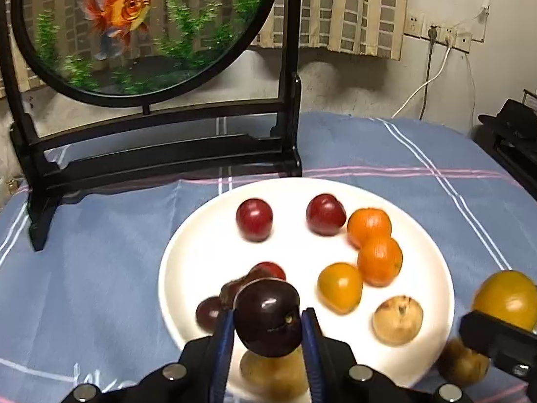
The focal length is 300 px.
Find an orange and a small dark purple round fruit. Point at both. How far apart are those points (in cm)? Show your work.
Orange: at (378, 256), depth ~ 24.3 cm
Small dark purple round fruit: at (267, 318), depth ~ 10.9 cm
Offset across the image ~ 9.6 cm
Depth offset = 24.3 - 10.9 = 13.4 cm
Straight-line distance = sqrt(offset across the image**2 + depth offset**2) = sqrt(9.6**2 + 13.4**2) = 16.5 cm
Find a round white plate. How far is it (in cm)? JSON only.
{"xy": [207, 253], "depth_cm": 28.2}
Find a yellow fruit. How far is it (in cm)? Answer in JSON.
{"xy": [509, 296], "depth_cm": 9.8}
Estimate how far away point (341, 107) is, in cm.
99.2
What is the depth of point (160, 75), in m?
0.284
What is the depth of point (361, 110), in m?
1.000
